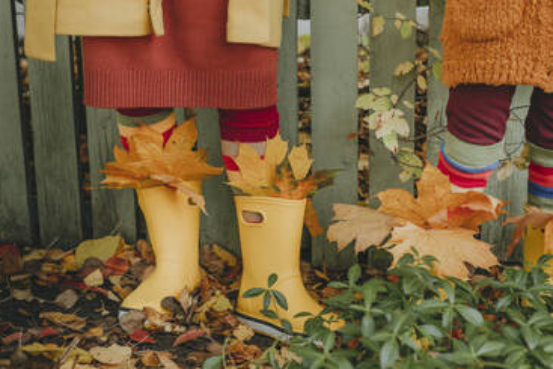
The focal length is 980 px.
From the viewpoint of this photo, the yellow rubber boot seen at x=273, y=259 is 1.55 m away.
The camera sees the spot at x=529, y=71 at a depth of 1.36 m.
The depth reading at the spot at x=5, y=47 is 1.85 m.
